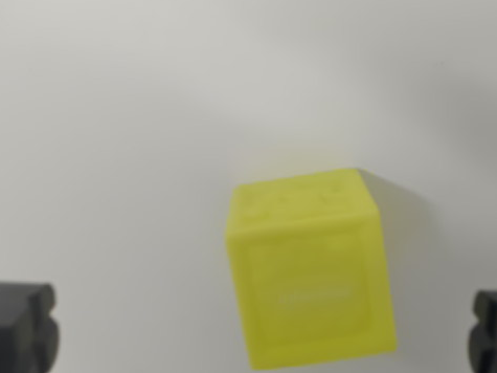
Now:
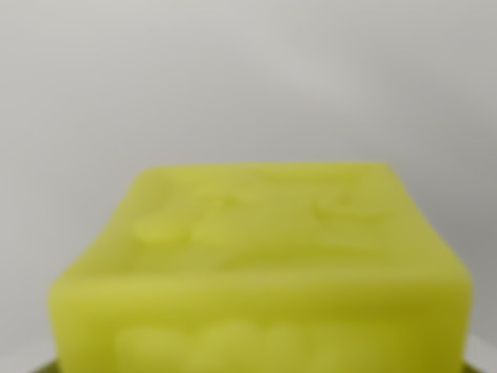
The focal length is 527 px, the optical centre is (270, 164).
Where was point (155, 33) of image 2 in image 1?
[145, 153]
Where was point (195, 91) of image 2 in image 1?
[207, 217]
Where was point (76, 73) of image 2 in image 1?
[54, 218]
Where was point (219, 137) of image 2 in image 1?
hidden
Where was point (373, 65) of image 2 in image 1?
[437, 153]
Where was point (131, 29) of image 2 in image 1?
[114, 153]
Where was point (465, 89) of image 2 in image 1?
out of view
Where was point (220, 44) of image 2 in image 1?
[231, 154]
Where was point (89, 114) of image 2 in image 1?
[77, 265]
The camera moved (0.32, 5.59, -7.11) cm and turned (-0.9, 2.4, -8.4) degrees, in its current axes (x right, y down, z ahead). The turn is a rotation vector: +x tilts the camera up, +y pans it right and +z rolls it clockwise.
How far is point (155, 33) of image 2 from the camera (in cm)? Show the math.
Match in image 1: (145, 153)
Lens distortion: small
With the camera's turn undone = (145, 153) rotated by (0.9, -2.4, 8.4) degrees = (125, 125)
Parallax in y = 125 - 33 = 92 px
Pixels from centre = 125 - 164 = -39 px
Depth = (focal length * move down - pixels from centre * move ahead) / parallax = (527 * 5.59 - (-39) * (-7.11)) / 92 = (2945.93 - 277.29) / 92 = 2668.64 / 92 = 29.0 cm
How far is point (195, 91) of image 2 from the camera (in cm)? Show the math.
Match in image 1: (207, 217)
Lens distortion: small
With the camera's turn undone = (207, 217) rotated by (0.9, -2.4, 8.4) degrees = (178, 198)
Parallax in y = 198 - 91 = 107 px
Pixels from centre = 198 - 164 = 34 px
Depth = (focal length * move down - pixels from centre * move ahead) / parallax = (527 * 5.59 - 34 * (-7.11)) / 107 = (2945.93 - (-241.74)) / 107 = 3187.67 / 107 = 29.8 cm
